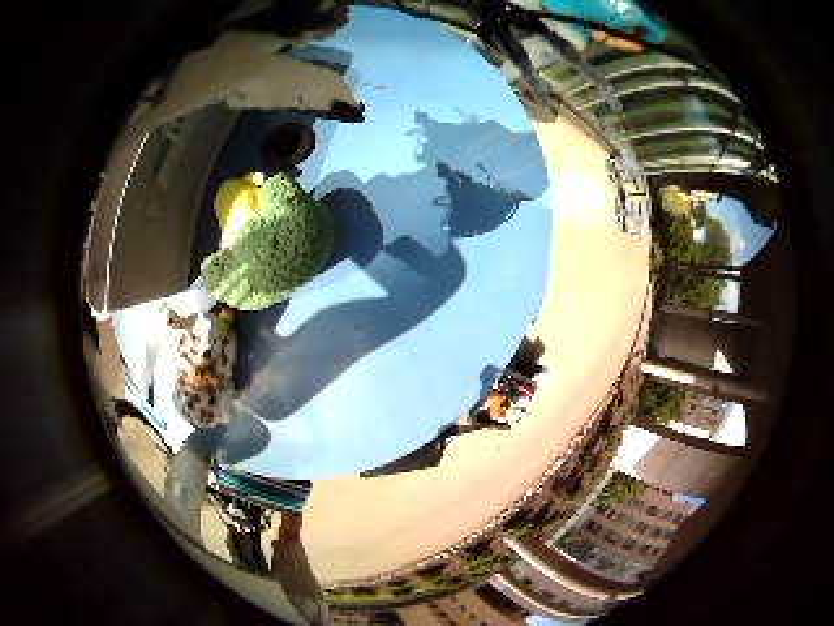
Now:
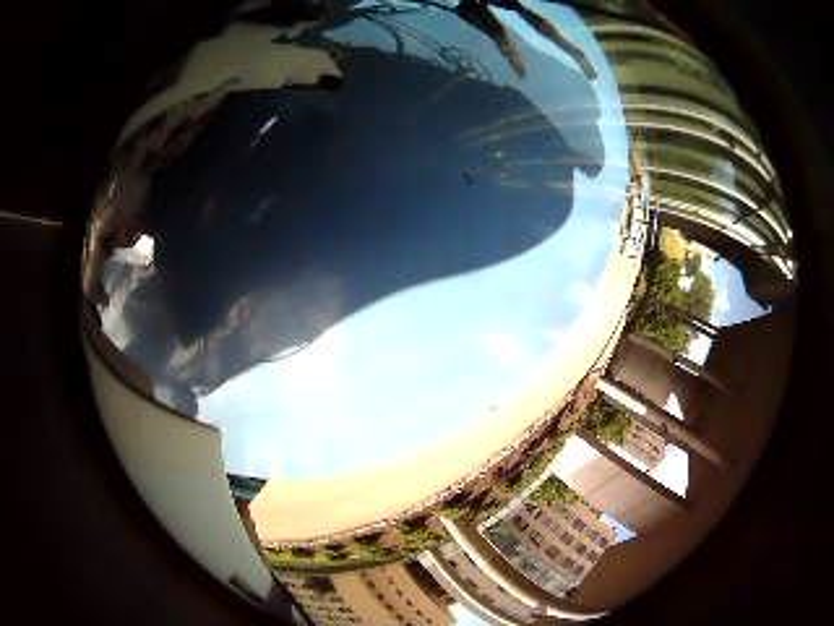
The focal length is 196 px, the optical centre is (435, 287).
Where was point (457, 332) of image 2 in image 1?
[386, 386]
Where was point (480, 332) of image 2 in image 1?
[403, 383]
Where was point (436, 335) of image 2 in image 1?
[374, 389]
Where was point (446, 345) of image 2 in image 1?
[382, 393]
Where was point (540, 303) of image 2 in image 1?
[451, 356]
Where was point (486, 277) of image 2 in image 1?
[391, 358]
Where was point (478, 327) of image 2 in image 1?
[399, 381]
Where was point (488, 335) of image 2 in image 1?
[410, 384]
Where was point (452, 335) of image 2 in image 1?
[383, 388]
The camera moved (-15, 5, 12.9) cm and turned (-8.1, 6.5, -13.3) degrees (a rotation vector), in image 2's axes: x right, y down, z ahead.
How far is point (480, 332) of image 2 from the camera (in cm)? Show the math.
Same point in image 1: (403, 383)
Lens distortion: small
Without the rotation = (403, 383) rotated by (8.1, -6.5, 13.3) degrees = (364, 341)
Shift in x = 364 - 480 = -116 px
Pixels from centre = 364 - 435 = -71 px
Depth = (focal length * move right - pixels from centre * move ahead) / shift = (196 * (-15) - (-71) * 12.9) / (-116) = (-2940 - (-915.9)) / (-116) = -2024.1 / (-116) = 17.4 cm
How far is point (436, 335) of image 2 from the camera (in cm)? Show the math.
Same point in image 1: (374, 389)
Lens distortion: too large to triangulate
Depth by eye: about 13.9 cm
